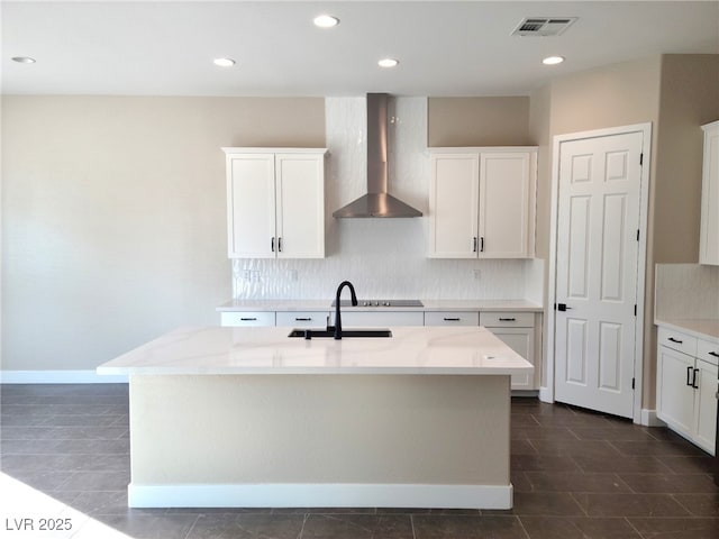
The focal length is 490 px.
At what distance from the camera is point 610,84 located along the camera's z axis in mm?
3961

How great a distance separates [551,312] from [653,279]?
87 centimetres

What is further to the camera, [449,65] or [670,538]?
[449,65]

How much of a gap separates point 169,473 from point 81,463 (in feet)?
3.16

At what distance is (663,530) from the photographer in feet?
8.23

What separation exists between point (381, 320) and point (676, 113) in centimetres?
286

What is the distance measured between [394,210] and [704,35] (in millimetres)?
2619

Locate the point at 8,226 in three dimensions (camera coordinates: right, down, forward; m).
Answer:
(-3.53, -0.43, 4.94)

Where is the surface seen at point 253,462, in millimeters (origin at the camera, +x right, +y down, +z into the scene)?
(-589, 1069, 2727)

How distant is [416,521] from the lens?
258 cm

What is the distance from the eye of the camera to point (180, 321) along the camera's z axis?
16.5 ft

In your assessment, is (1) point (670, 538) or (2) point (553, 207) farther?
(2) point (553, 207)

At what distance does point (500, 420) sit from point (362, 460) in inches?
31.2

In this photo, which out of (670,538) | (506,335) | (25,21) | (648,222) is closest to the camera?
(670,538)

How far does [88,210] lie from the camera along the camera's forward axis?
16.2ft

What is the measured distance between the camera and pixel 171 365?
2.34 metres

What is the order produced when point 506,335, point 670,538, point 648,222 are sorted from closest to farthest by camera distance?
point 670,538, point 648,222, point 506,335

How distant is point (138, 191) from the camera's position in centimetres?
495

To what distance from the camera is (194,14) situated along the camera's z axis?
3.03 metres

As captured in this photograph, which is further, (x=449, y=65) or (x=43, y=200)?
(x=43, y=200)

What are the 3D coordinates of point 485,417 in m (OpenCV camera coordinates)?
(0.69, 0.81, 2.69)

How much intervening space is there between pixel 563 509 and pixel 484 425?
64 cm

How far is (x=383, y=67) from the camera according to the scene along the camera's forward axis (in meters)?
4.04
